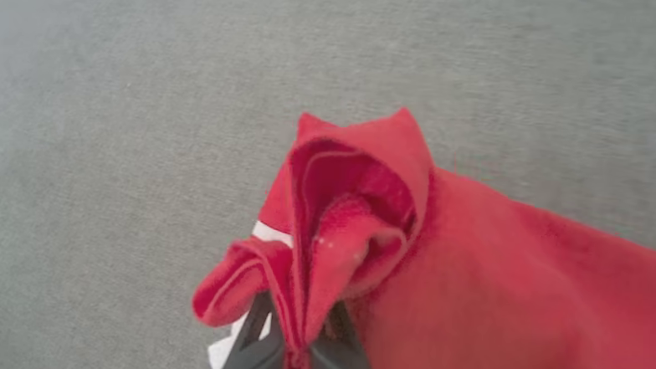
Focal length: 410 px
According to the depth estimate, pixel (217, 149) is 24 centimetres from the camera.
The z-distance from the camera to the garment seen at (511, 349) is 13 centimetres.
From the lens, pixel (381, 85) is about 23 centimetres away.
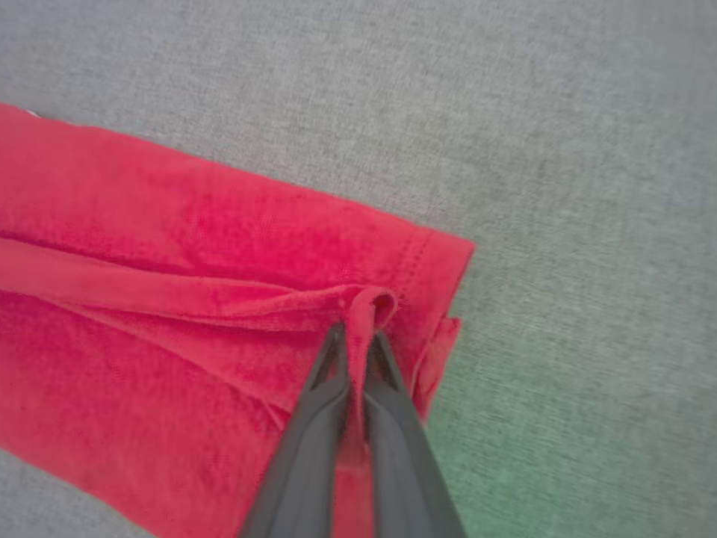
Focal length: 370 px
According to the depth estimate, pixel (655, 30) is 15 centimetres from the camera.
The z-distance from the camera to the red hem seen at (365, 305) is 10 centimetres.
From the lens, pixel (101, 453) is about 12 centimetres away.
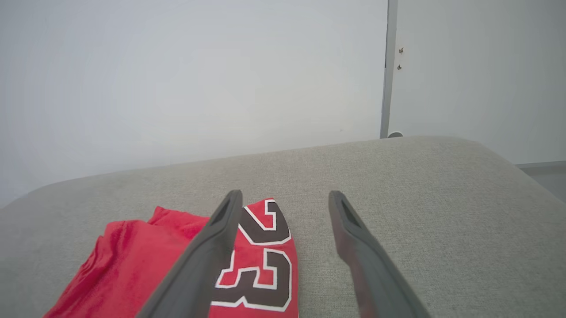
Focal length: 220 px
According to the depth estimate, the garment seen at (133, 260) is 21 centimetres from the camera.
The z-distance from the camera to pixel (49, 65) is 54 centimetres.
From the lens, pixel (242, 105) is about 58 centimetres away.
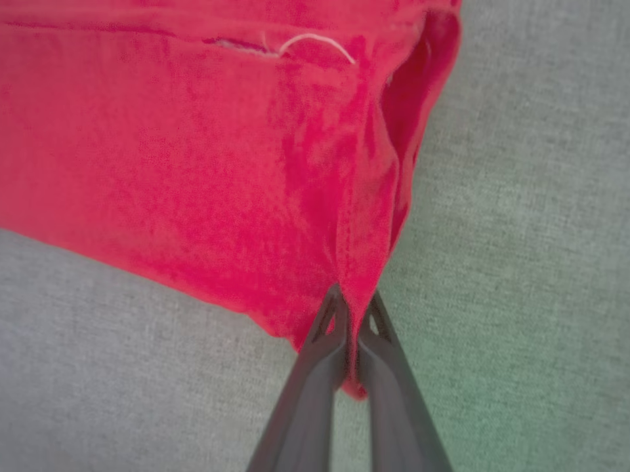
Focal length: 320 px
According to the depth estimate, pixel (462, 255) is 10 centimetres from the camera.
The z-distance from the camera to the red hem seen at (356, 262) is 10 centimetres.
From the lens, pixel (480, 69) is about 10 centimetres away.
